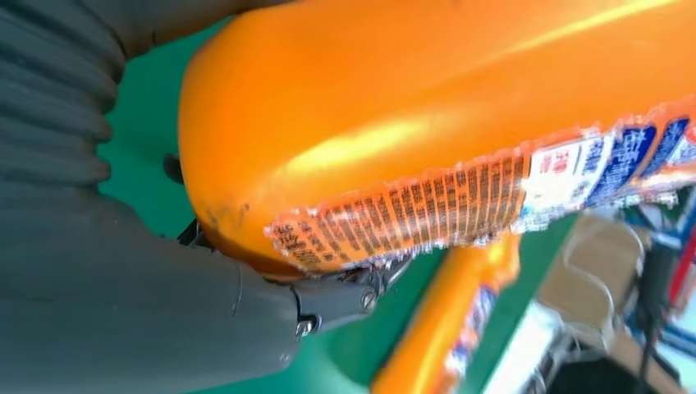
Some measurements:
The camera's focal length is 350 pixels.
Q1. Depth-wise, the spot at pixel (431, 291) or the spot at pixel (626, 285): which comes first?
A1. the spot at pixel (431, 291)

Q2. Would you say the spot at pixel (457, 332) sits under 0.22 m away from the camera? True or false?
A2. false

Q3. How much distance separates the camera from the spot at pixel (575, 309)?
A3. about 0.643 m

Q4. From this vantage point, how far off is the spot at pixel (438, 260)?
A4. about 0.406 m

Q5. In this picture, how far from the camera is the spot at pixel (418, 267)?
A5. about 0.389 m

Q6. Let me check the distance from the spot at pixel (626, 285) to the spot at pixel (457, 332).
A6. about 0.469 m

